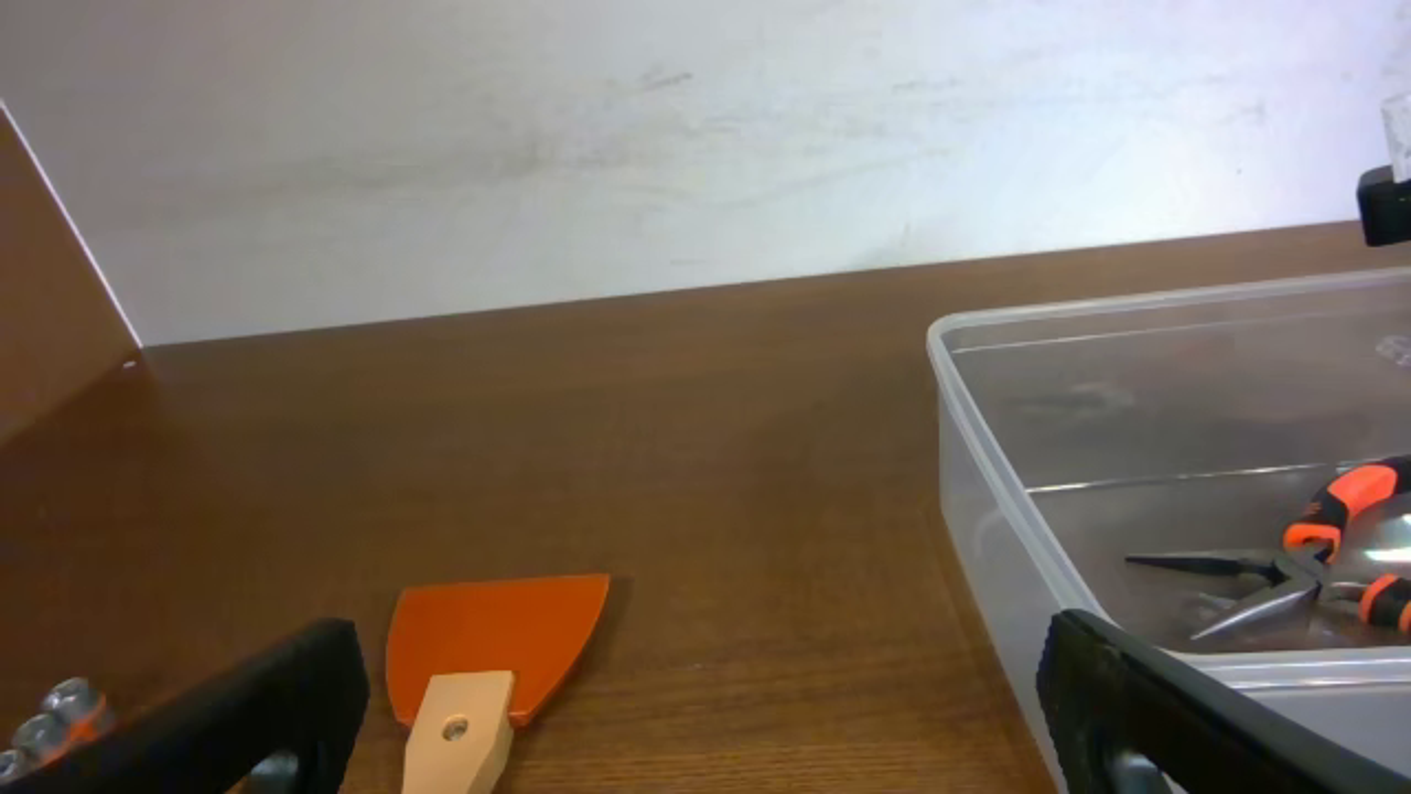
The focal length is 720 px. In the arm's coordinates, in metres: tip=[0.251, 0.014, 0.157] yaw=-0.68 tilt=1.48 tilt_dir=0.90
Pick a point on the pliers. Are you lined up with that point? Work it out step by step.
Pliers: pixel (1290, 565)
Spot straight below the gripper: below the image
Offset right in the image ≈ 0.218 m
Offset up in the image ≈ 0.143 m
Image right, in the arm's axes = (cos(yaw), sin(yaw)) = (cos(-0.68), sin(-0.68)) = (0.778, -0.629)
Image up, in the arm's axes = (-sin(yaw), cos(yaw)) = (0.629, 0.778)
Move = offset right × image right + offset up × image up = 0.218 × (0.778, -0.629) + 0.143 × (0.629, 0.778) = (0.260, -0.026) m
Target = tip + move = (0.251, 0.014) + (0.260, -0.026) = (0.511, -0.012) m
Distance to move = √(0.260² + (-0.026)²) = 0.261 m
Lined up (within 0.02 m)? 0.261 ≥ 0.02, so no
